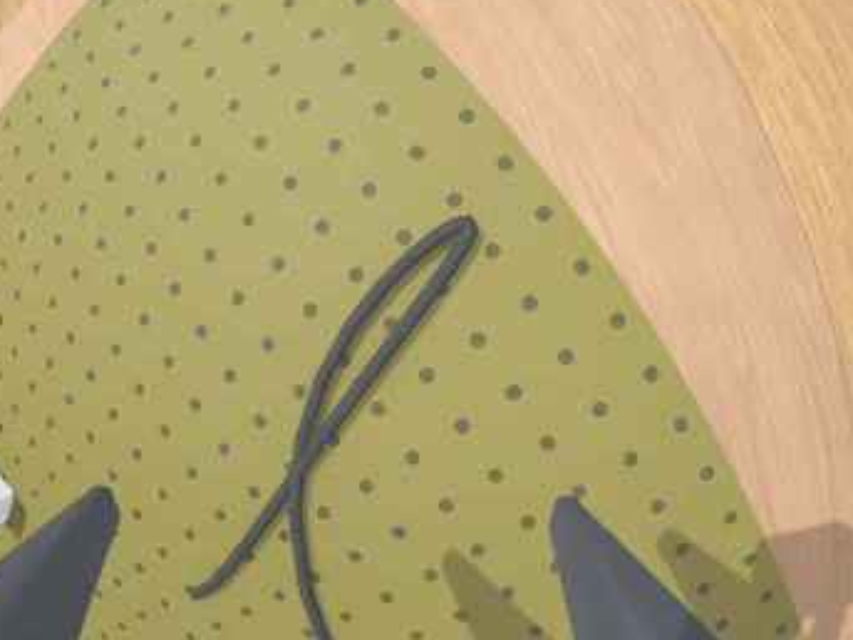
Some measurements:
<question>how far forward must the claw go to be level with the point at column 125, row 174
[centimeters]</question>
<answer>~16.1 cm</answer>
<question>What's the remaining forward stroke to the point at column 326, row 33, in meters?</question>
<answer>~0.155 m</answer>
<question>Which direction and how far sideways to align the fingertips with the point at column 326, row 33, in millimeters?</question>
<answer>11 mm left</answer>
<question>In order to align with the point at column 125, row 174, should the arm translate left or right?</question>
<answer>Left</answer>
